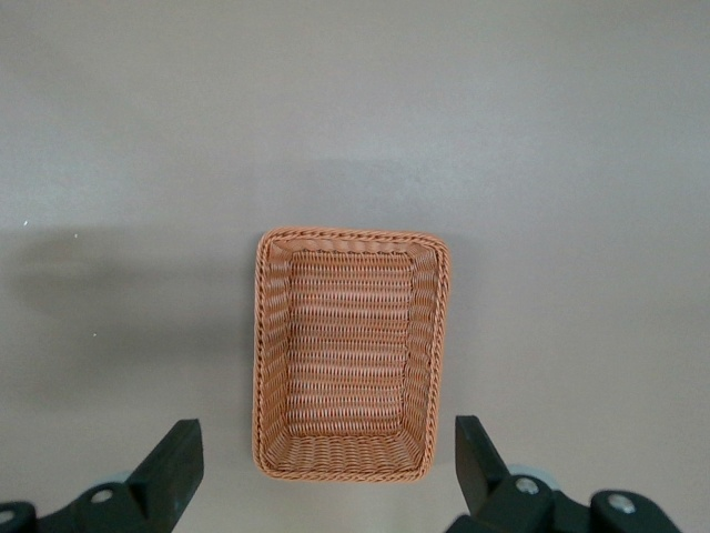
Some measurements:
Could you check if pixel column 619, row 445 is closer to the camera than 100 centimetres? Yes.
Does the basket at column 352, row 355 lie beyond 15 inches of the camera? Yes.
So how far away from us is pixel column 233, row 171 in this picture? 58.0 centimetres.
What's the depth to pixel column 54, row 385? 60.7 centimetres.
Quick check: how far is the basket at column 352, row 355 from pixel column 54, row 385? 42.7 centimetres.
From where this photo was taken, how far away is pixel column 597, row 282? 61.5 centimetres.
